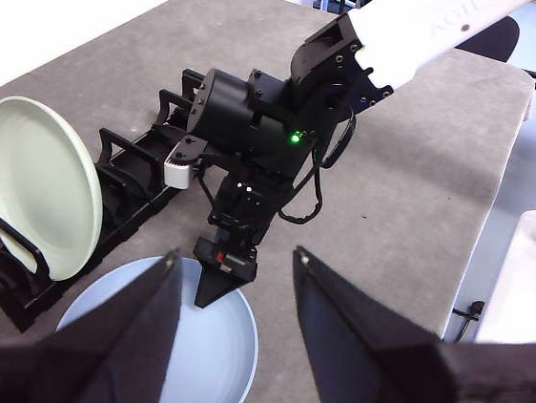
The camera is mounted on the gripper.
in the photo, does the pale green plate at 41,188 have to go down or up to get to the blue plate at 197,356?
down
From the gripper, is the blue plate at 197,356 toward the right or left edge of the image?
left
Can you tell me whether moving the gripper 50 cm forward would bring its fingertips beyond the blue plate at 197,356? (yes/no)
yes
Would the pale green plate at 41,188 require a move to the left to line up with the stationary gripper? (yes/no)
no
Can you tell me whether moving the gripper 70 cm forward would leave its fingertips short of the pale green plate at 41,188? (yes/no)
no
